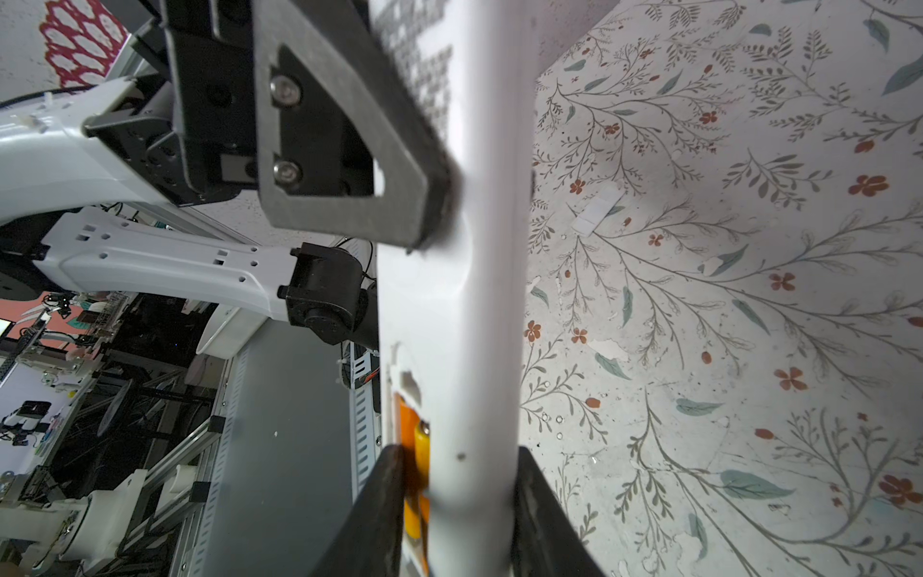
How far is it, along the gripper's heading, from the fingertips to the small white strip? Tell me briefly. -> Estimated 10.4 in.
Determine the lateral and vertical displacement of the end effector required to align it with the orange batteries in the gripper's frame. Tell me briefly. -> I'd say 0.3 in to the left and 0.6 in up.
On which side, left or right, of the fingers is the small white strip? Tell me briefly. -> Should be right.
